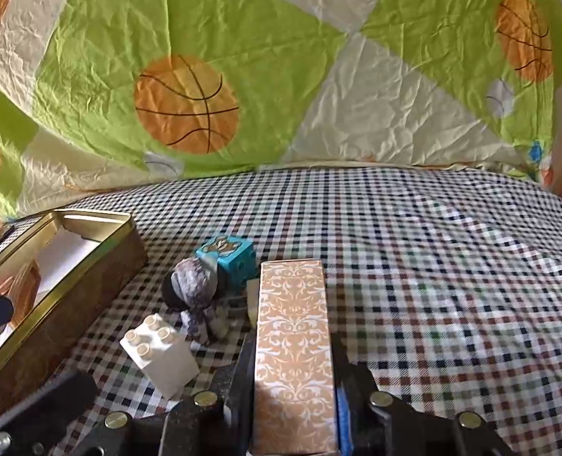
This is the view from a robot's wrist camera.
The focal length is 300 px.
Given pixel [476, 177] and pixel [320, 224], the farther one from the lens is pixel [476, 177].
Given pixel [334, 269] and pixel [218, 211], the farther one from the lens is pixel [218, 211].
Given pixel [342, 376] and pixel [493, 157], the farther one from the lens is pixel [493, 157].
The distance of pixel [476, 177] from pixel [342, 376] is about 434 mm.
